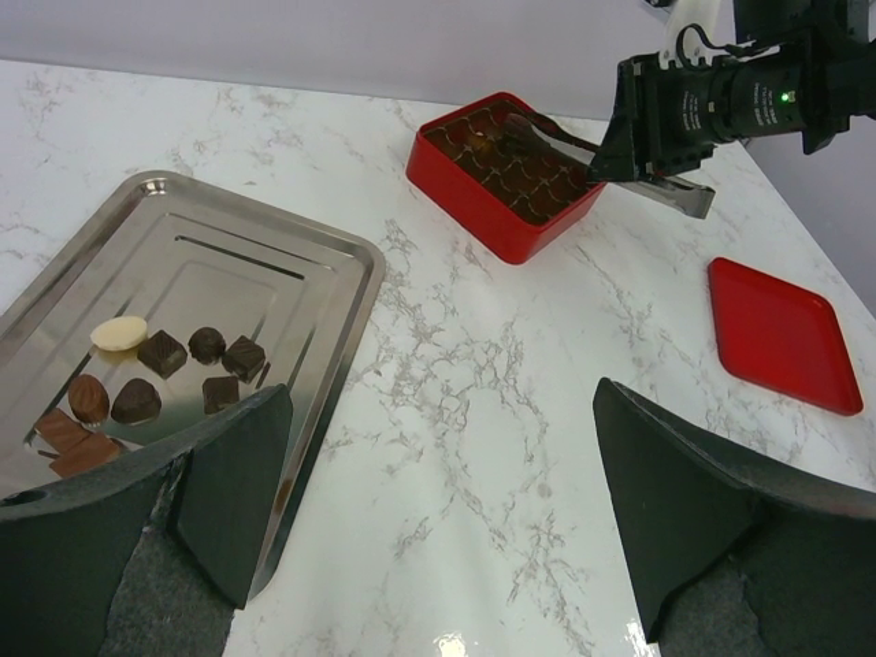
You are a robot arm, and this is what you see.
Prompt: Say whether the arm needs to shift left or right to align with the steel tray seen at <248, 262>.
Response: left

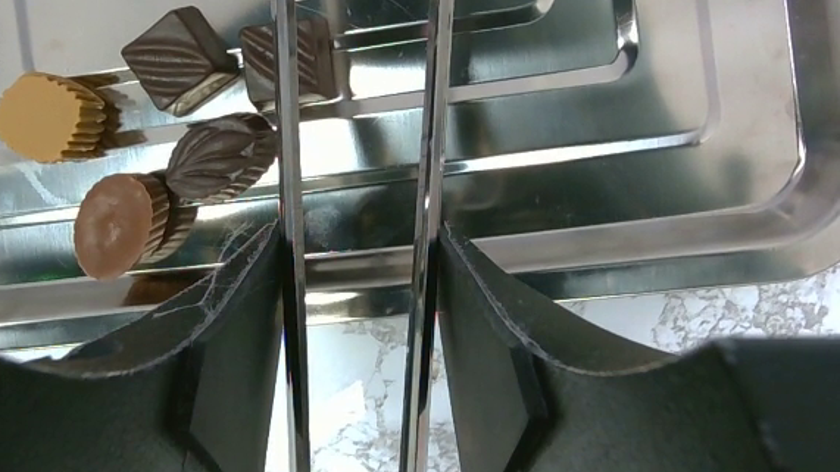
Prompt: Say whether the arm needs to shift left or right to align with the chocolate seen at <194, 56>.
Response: left

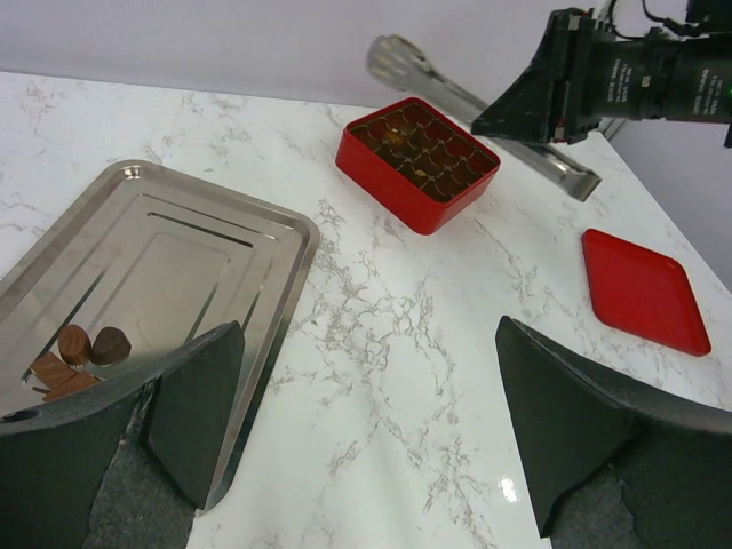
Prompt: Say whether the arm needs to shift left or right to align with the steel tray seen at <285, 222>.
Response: left

